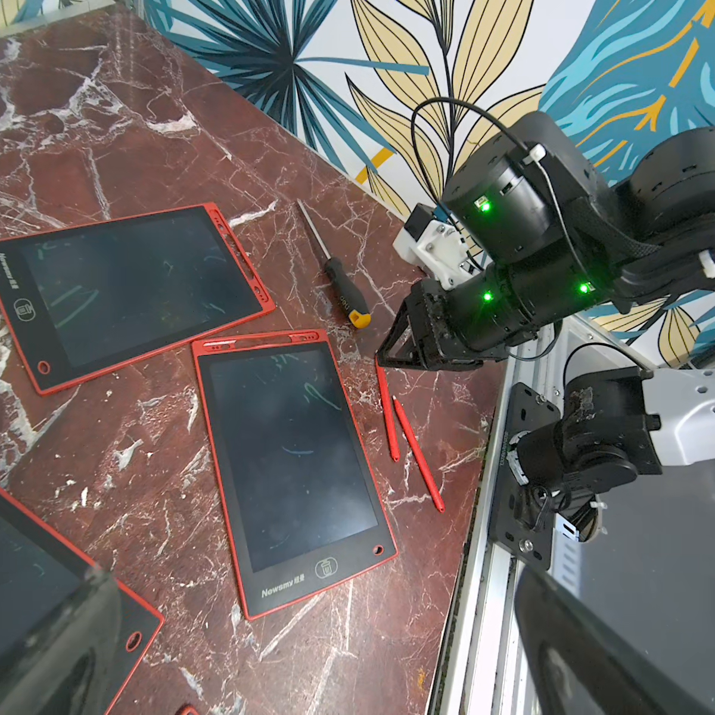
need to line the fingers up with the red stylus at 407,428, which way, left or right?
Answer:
Right.
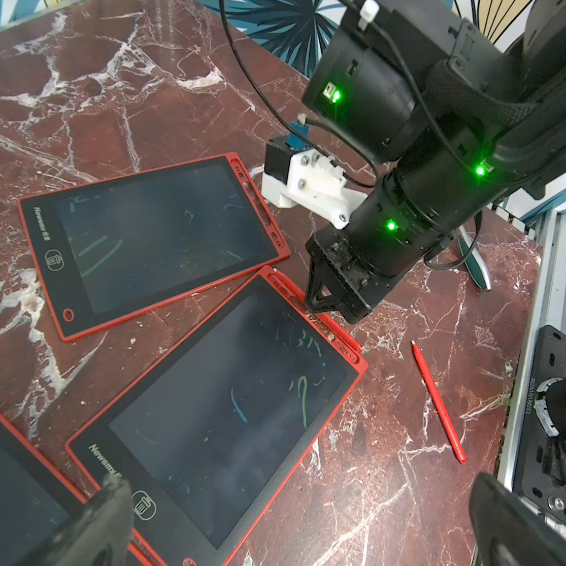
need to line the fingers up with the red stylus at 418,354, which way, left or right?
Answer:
Right.
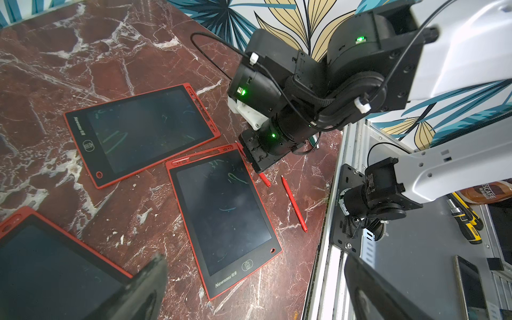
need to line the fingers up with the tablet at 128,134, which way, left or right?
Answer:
Left.
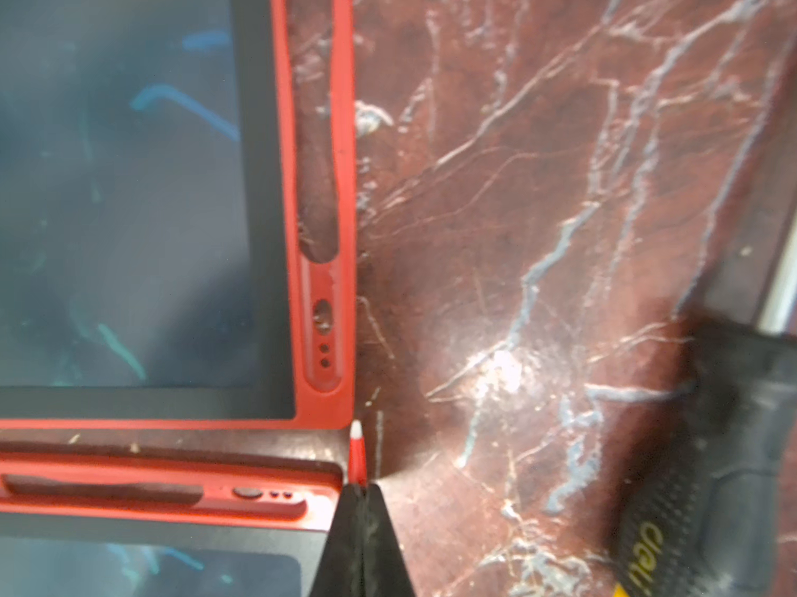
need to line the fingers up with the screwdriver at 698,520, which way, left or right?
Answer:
Right.
